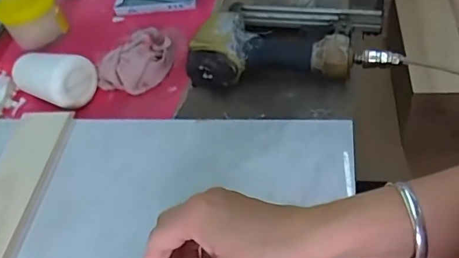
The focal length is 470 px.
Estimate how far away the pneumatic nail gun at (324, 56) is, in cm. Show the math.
Edges: (187, 75), (403, 56)
True size ~ 28.2 cm
Apparent size = sqrt((403 - 187)**2 + (75 - 56)**2) = 217 px
Distance from the camera = focal length * true size / apparent size = 470 * 28.2 / 217 = 61.1 cm
